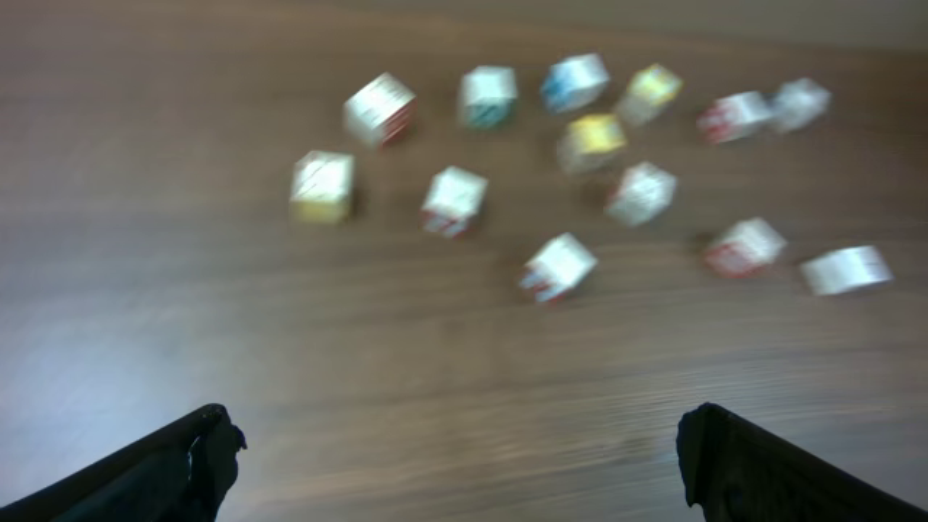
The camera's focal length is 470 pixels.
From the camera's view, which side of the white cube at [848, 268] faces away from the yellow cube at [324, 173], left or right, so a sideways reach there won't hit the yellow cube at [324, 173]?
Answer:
right
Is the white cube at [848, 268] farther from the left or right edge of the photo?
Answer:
left
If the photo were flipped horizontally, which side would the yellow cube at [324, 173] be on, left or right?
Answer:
right
